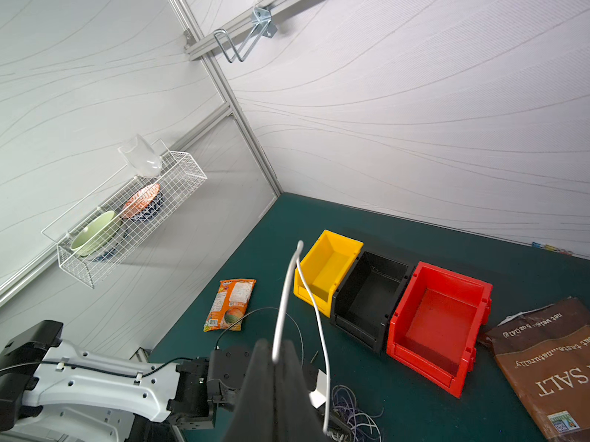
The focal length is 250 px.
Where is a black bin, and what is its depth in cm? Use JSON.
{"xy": [369, 292], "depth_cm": 61.3}
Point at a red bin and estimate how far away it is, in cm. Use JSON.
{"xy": [443, 309], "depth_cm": 51.8}
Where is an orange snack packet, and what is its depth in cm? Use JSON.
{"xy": [230, 303], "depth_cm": 74.9}
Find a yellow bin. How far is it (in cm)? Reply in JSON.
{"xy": [326, 263], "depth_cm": 70.9}
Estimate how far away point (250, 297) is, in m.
0.765
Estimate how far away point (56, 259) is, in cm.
62.0
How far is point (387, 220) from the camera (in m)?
0.752
